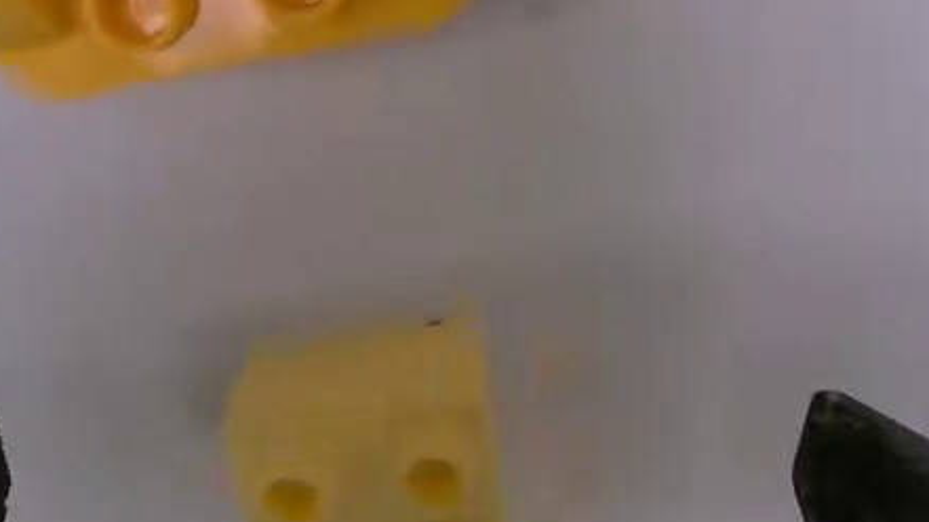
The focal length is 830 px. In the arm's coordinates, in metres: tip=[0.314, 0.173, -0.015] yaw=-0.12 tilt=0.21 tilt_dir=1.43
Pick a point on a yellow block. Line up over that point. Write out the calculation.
Yellow block: pixel (359, 436)
Where the gripper would land: (398, 443)
Error right in the picture ~ -0.005 m
Error up in the picture ~ 0.000 m
Picture right, in the arm's axes = (cos(yaw), sin(yaw)) = (cos(-0.12), sin(-0.12)) = (0.993, -0.120)
Picture up, in the arm's axes = (-sin(yaw), cos(yaw)) = (0.120, 0.993)
Move = error right * picture right + error up * picture up = -0.005 * (0.993, -0.120) + 0.000 * (0.120, 0.993) = (-0.005, 0.001) m
Target = tip + move = (0.314, 0.173) + (-0.005, 0.001) = (0.309, 0.174) m
Length of the move = sqrt((-0.005)**2 + 0.001**2) = 0.005 m
Lined up before moving (within 0.02 m)? 0.005 < 0.02, so yes
